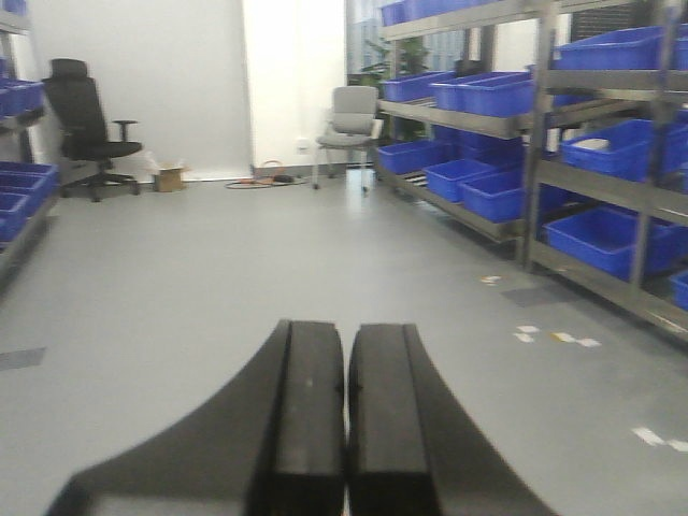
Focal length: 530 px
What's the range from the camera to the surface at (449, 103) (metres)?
3.03
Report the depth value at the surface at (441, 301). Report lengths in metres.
2.31
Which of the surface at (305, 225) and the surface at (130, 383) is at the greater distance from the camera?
surface at (305, 225)
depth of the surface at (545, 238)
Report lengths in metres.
2.60
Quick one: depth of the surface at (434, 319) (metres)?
2.15
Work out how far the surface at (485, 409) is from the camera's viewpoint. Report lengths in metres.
1.60
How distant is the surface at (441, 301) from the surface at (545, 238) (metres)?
0.70
